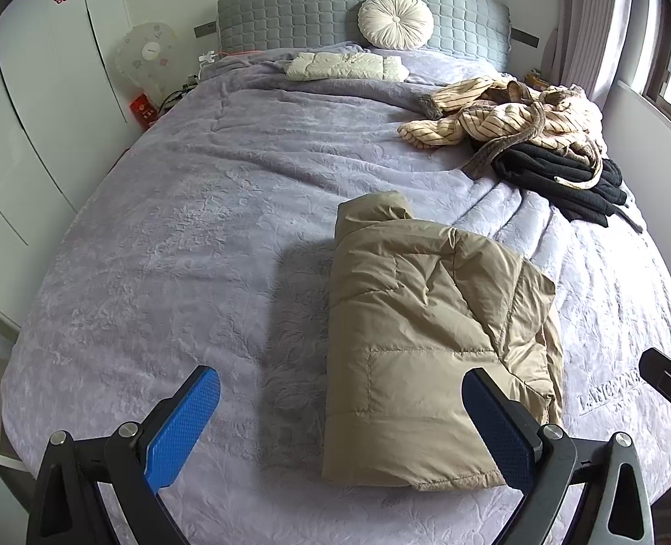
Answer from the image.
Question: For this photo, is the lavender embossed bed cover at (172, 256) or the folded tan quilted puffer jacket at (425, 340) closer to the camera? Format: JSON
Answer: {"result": "folded tan quilted puffer jacket"}

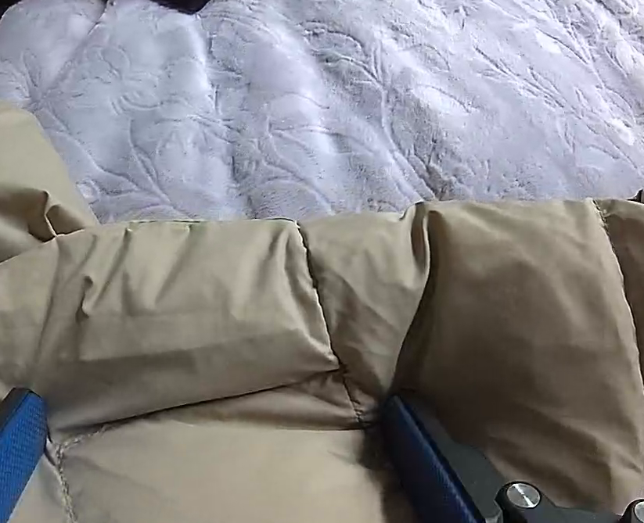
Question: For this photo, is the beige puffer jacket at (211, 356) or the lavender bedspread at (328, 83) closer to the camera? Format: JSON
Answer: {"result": "beige puffer jacket"}

